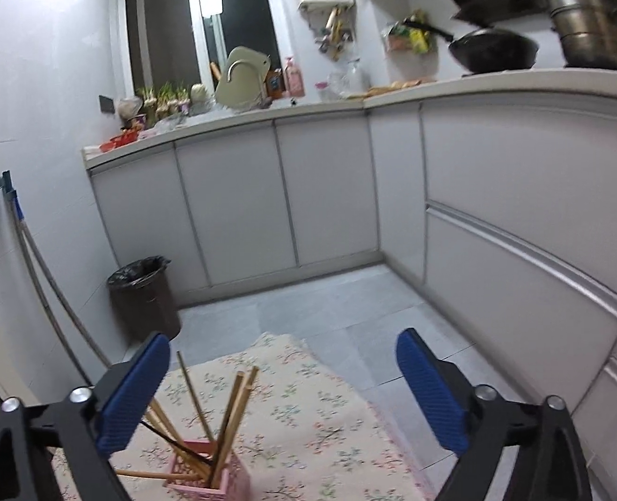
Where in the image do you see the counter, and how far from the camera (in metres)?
(460,84), 0.550 metres

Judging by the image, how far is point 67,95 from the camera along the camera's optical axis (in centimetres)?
71.7

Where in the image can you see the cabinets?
(242,207)

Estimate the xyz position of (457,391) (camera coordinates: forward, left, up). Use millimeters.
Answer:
(72, -46, -42)

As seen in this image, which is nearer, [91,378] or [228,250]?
[91,378]

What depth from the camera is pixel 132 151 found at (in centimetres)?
93.6

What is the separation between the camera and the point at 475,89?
0.515 meters

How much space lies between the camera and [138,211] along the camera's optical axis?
1.039 metres

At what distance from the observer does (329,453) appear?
339 mm

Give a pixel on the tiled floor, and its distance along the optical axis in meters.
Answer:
(336, 301), 1.179 meters

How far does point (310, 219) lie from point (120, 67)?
157.0 centimetres

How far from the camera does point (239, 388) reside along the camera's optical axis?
268 millimetres

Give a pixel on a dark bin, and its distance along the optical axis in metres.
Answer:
(144,296), 0.920 metres

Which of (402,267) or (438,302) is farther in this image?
(402,267)

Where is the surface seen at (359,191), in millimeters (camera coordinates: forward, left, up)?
(1250, -229, 261)

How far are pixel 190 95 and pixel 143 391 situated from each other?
178.5cm

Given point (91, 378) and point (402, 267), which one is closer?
point (91, 378)

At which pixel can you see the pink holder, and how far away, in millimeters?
(214, 483), 249 millimeters

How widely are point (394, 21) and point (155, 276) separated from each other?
5.720 feet

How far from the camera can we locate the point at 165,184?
3.390ft

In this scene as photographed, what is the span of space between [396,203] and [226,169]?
27.22 inches

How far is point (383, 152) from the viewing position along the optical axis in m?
1.103
